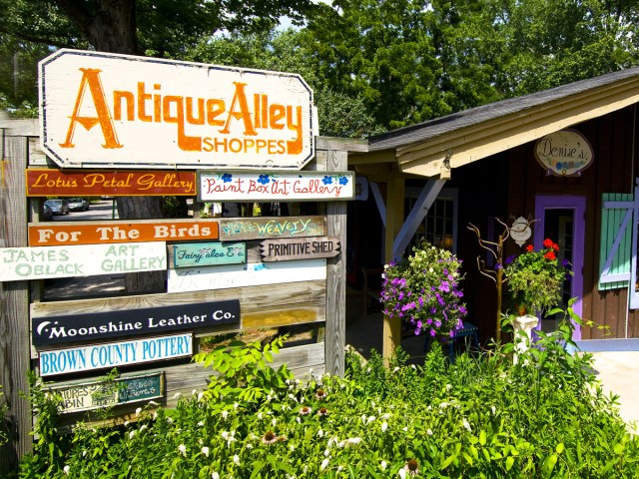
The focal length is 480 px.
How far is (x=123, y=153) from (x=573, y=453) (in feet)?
10.9

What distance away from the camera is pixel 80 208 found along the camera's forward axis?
3006 centimetres

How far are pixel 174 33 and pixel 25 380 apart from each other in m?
10.2

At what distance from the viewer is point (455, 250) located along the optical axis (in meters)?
6.55

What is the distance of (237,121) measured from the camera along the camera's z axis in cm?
340

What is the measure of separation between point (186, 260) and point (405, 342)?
4.12 meters

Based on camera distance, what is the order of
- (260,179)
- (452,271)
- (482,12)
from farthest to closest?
1. (482,12)
2. (452,271)
3. (260,179)

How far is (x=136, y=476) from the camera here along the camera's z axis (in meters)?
2.64

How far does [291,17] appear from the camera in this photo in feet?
26.5

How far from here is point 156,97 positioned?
124 inches

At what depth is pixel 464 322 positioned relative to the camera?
6.06 meters

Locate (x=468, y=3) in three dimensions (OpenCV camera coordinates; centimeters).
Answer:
(675, -1068, 2153)

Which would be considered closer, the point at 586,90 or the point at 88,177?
the point at 88,177

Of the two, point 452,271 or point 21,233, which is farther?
point 452,271

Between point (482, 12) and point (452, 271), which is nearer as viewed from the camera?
point (452, 271)

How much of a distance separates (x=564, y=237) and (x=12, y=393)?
796 centimetres

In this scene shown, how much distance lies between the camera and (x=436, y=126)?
581 centimetres

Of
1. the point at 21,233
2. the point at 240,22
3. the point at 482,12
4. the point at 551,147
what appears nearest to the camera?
the point at 21,233

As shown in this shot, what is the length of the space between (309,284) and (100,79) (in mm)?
2061

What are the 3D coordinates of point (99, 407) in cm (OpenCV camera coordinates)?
(-143, 109, 310)

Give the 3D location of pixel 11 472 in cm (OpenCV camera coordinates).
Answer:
(-189, 143, 292)

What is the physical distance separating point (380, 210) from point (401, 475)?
11.8 ft

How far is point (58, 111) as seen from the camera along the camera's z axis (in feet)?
9.52
